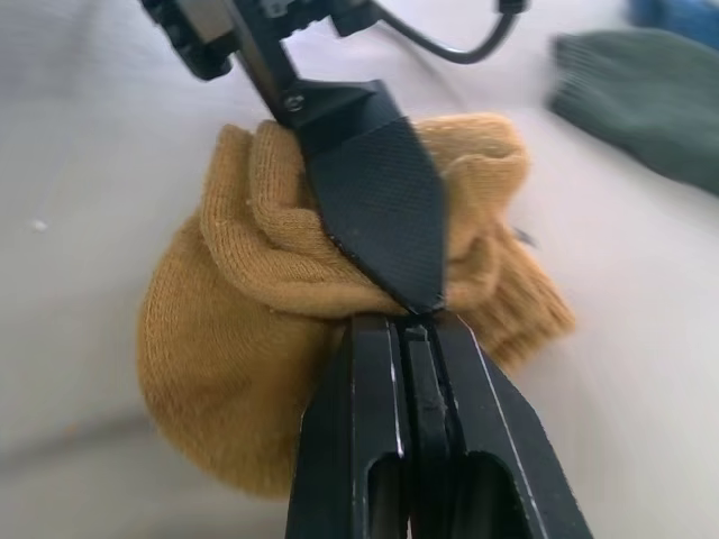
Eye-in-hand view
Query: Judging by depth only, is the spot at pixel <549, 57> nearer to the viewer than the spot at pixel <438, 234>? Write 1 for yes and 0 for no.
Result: 0
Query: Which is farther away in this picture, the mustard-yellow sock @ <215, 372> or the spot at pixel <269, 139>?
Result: The spot at pixel <269, 139>
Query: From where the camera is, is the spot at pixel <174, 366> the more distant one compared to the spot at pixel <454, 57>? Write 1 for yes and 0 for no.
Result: 0
